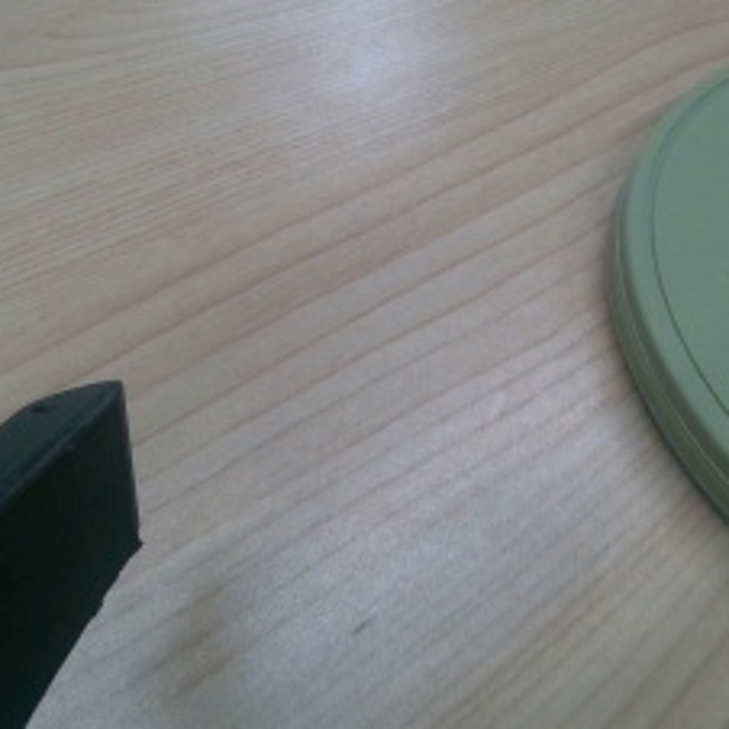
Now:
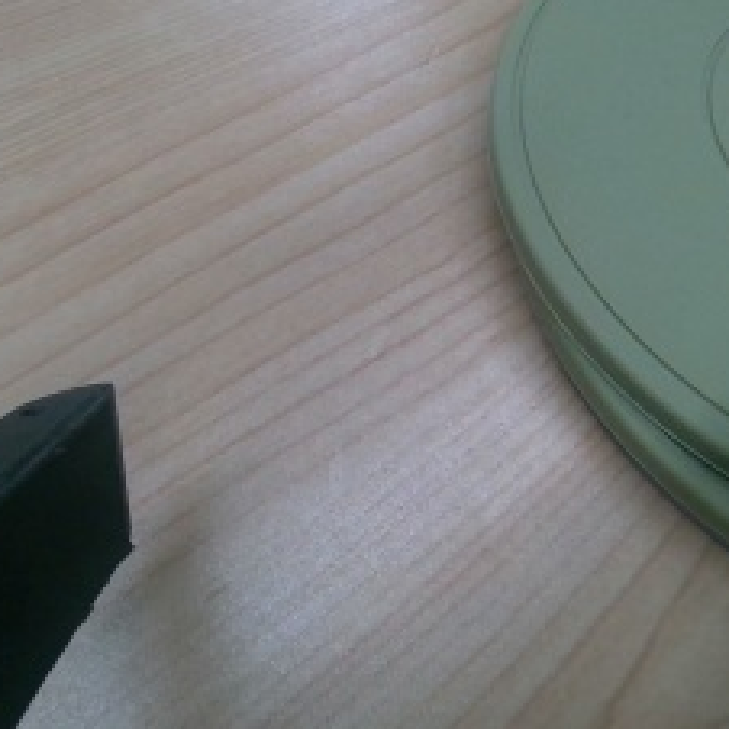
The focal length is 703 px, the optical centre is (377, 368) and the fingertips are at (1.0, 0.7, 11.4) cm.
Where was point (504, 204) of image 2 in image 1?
[625, 271]
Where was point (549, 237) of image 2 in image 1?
[660, 306]
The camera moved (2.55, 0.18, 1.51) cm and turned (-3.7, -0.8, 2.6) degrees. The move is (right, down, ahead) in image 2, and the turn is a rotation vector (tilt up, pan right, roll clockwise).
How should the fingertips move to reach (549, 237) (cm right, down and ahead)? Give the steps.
Same point in image 1: (660, 306)
Lens distortion: small
Without the rotation = (660, 306) rotated by (3.7, 0.8, -2.6) degrees = (670, 246)
Shift in x = 670 - 549 = 121 px
Pixels from centre = 670 - 377 = 293 px
Depth = (focal length · move right - pixels from centre · move ahead) / shift = (703 · 2.55 - 293 · 1.51) / 121 = (1792.65 - 442.43) / 121 = 1350.22 / 121 = 11.2 cm
Right of the camera = (x - centre x) · depth / focal length = (549 - 377) · 11.2 / 703 = 2.7 cm
Down from the camera = (y - centre y) · depth / focal length = (237 - 368) · 11.2 / 703 = -2.1 cm
From the fingertips = (right, down, depth) - fingertips = (2.7, -2.1, 11.2) - (1.0, 0.7, 11.4) = (1.7, -2.8, -0.2) cm
Between the fingers? no
